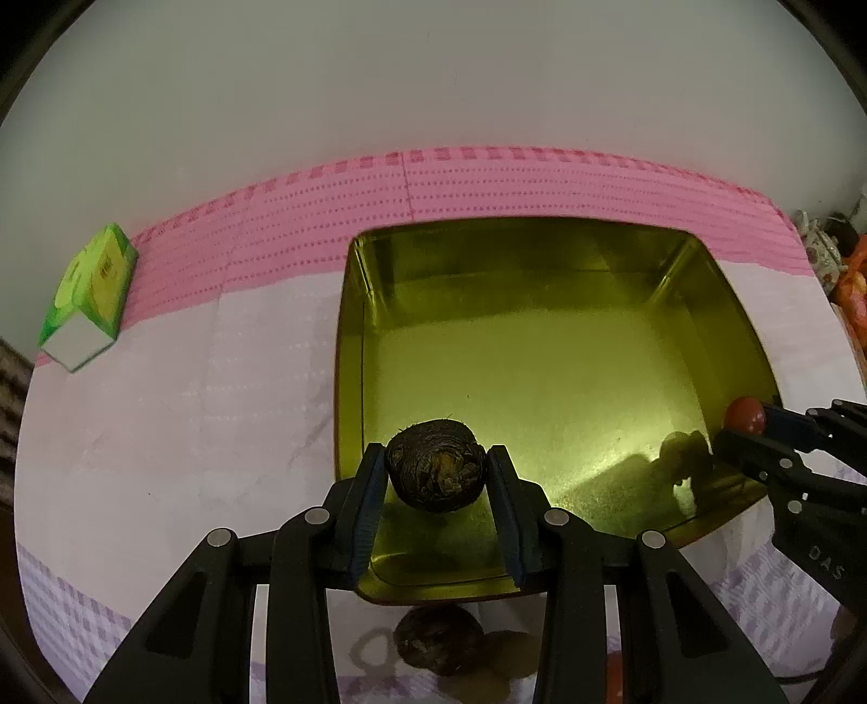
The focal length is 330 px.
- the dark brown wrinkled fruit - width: 0.035 meters.
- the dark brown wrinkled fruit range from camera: 0.107 meters.
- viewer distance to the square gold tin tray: 0.207 meters.
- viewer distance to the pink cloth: 0.259 meters.
